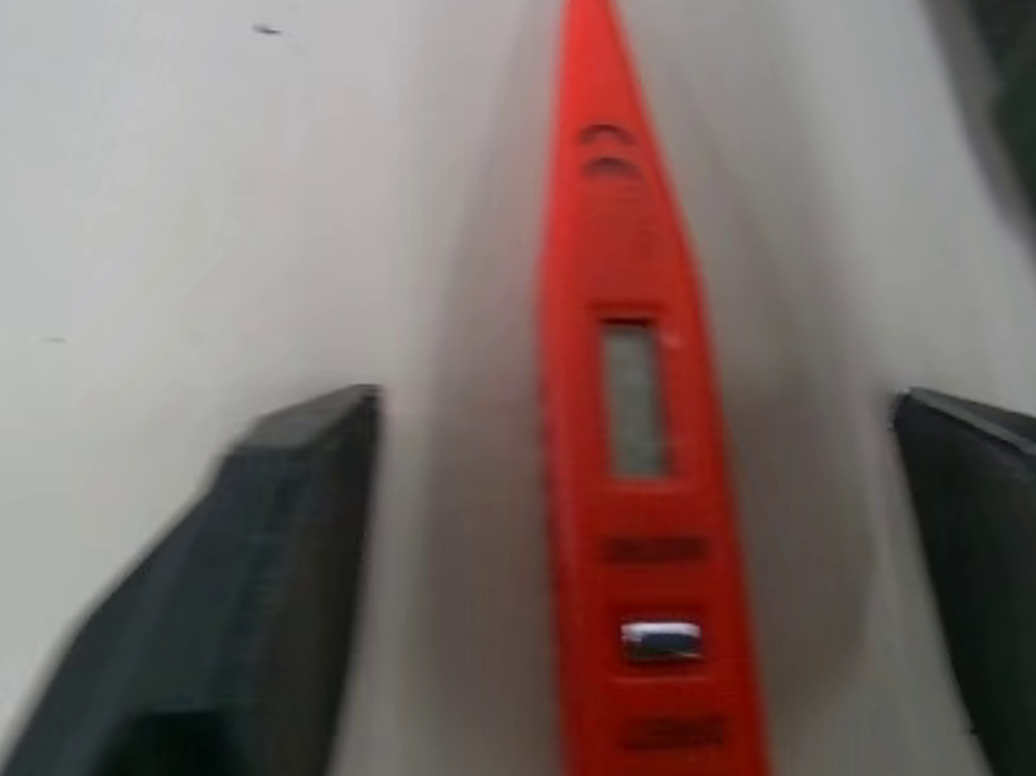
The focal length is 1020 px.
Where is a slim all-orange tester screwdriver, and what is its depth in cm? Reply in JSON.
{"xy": [630, 525], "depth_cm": 8.7}
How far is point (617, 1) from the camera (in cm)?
12.6
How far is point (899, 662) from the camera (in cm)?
9.5
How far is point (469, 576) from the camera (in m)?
0.096
